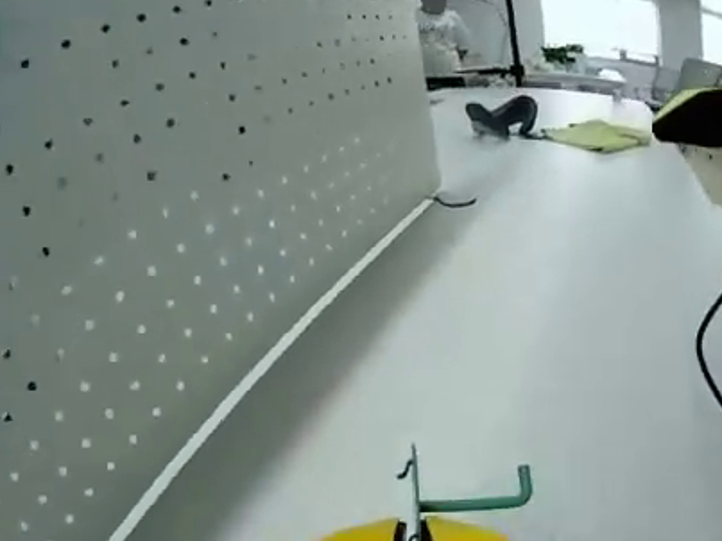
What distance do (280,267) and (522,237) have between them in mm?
257

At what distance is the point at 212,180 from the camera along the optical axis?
0.785 ft

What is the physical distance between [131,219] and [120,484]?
173mm

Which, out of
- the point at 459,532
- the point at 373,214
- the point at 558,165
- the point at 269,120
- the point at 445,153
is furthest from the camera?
the point at 445,153

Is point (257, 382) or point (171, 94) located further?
point (257, 382)

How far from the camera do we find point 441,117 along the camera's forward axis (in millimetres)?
1077

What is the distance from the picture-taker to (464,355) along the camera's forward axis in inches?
10.41

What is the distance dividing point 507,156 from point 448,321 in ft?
1.541

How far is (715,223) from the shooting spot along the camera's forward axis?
1.144 feet

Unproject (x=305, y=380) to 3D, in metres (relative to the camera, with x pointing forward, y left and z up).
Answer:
(0.280, 0.044, -0.083)

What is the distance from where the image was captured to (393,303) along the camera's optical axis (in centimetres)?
33.6

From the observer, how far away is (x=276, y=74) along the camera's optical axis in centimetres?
26.4

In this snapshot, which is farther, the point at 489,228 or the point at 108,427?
the point at 489,228

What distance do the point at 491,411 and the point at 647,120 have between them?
48.22 inches

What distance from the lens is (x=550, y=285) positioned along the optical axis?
30.9cm

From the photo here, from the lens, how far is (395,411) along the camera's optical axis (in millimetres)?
237

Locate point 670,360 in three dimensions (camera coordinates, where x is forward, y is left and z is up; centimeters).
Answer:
(20.6, -22.9, -5.6)
